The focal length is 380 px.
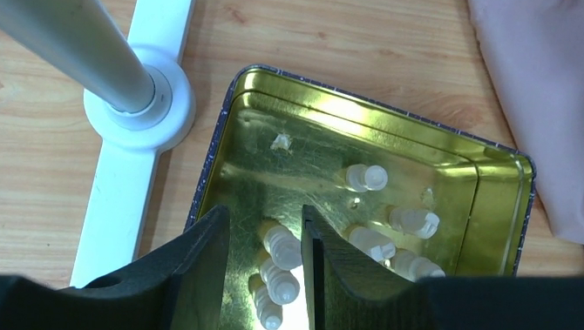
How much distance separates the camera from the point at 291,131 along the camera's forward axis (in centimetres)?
23.5

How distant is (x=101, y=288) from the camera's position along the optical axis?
6.5cm

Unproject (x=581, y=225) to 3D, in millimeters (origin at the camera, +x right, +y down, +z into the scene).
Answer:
(186, 39, 244)

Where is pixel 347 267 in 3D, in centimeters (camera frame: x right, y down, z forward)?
(1.2, 2.3, 8.3)

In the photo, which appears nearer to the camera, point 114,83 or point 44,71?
point 114,83

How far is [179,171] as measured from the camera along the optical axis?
227mm

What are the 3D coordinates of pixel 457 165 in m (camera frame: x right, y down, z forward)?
(0.109, 0.000, 0.250)

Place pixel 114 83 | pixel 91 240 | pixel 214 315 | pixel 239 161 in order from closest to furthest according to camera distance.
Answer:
pixel 214 315
pixel 114 83
pixel 91 240
pixel 239 161

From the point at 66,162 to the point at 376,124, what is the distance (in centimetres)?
18.6

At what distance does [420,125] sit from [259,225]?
0.11m

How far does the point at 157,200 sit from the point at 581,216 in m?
0.27

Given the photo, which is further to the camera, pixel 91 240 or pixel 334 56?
pixel 334 56

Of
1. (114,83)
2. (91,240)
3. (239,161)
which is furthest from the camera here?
(239,161)

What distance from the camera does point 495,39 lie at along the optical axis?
0.24 metres

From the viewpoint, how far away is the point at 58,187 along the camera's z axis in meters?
0.21

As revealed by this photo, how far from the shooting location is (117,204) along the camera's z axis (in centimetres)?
20.0

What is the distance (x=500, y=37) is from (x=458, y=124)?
0.06 metres

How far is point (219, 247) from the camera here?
119 millimetres

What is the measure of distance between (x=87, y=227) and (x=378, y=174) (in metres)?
0.16

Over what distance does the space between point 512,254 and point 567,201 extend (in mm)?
77

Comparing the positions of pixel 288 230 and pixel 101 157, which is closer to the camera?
pixel 101 157

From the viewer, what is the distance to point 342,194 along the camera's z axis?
9.39 inches

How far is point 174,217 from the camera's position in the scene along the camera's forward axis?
0.23m
